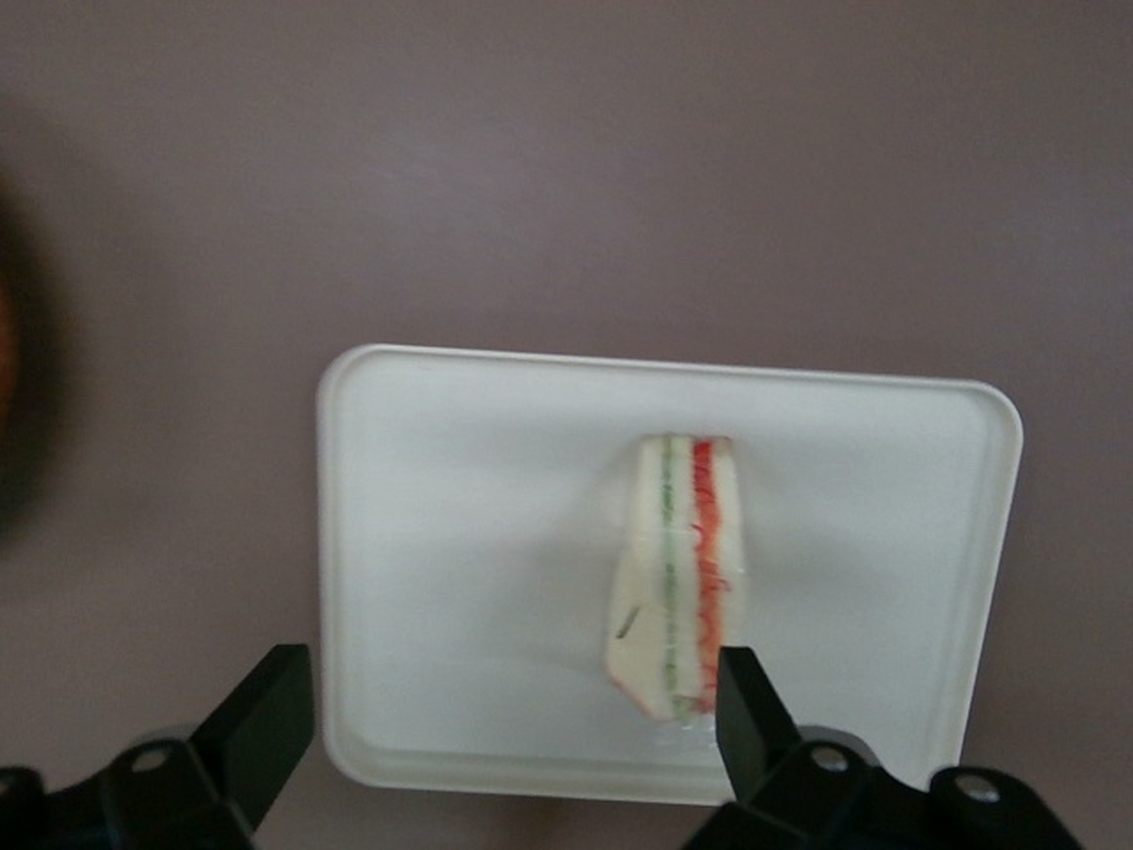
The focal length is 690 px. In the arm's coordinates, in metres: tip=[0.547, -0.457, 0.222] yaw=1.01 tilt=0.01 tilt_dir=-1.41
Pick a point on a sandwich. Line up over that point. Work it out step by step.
Sandwich: at (678, 576)
Where the gripper would land: (549, 461)
Error right in the picture ≈ 0.063 m
Error up in the picture ≈ -0.044 m
Picture right, in the arm's axes = (cos(yaw), sin(yaw)) = (cos(1.01), sin(1.01)) = (0.532, 0.847)
Picture up, in the arm's axes = (-sin(yaw), cos(yaw)) = (-0.847, 0.532)
Move = error right × picture right + error up × picture up = 0.063 × (0.532, 0.847) + (-0.044) × (-0.847, 0.532) = (0.071, 0.030) m
Target = tip + move = (0.547, -0.457) + (0.071, 0.030) = (0.618, -0.427) m
Length of the move = √(0.071² + 0.030²) = 0.077 m
Lined up before moving (within 0.02 m)? 0.077 ≥ 0.02, so no
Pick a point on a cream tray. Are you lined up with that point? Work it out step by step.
Cream tray: at (461, 532)
Where the gripper would land: (549, 461)
Error right in the picture ≈ -0.050 m
Error up in the picture ≈ -0.041 m
Picture right, in the arm's axes = (cos(yaw), sin(yaw)) = (cos(1.01), sin(1.01)) = (0.532, 0.847)
Picture up, in the arm's axes = (-sin(yaw), cos(yaw)) = (-0.847, 0.532)
Move = error right × picture right + error up × picture up = -0.050 × (0.532, 0.847) + (-0.041) × (-0.847, 0.532) = (0.008, -0.064) m
Target = tip + move = (0.547, -0.457) + (0.008, -0.064) = (0.555, -0.521) m
Length of the move = √(0.008² + (-0.064)²) = 0.064 m
Lined up (within 0.02 m)? 0.064 ≥ 0.02, so no
